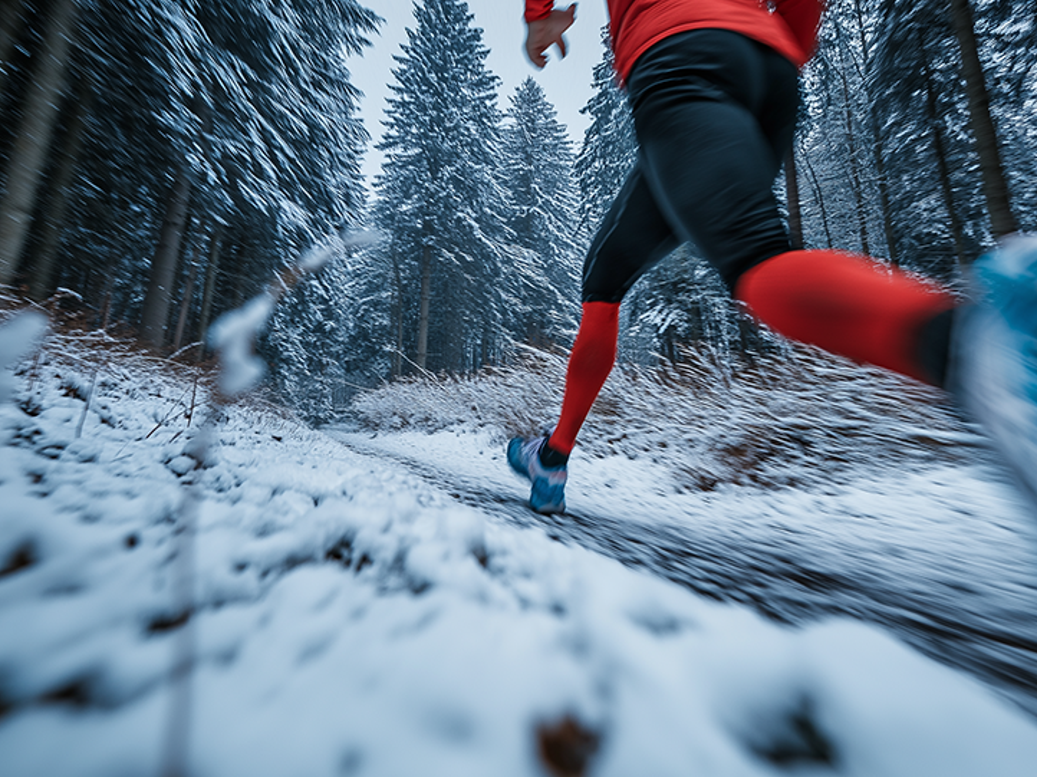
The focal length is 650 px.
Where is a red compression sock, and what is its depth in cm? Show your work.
Location: (845, 305)
Opposite edges: (740, 277), (948, 309)
Apparent size = sqrt((948 - 740)^2 + (309 - 277)^2) = 210 px
Real size ≈ 21.0 cm
Depth = focal length * real size / apparent size = 650 * 21.0 / 210 = 65.0 cm
